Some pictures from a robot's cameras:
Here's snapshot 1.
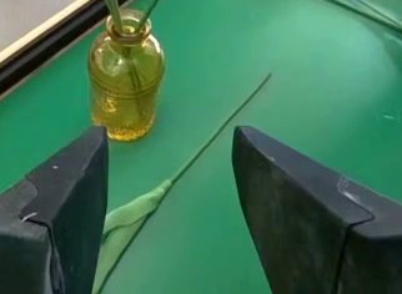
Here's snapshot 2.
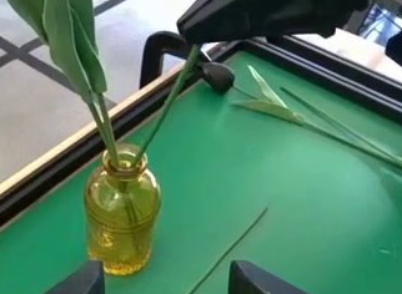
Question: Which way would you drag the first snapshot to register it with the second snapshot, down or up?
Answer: down

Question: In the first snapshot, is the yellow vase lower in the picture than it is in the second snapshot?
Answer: no

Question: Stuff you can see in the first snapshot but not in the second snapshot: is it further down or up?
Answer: down

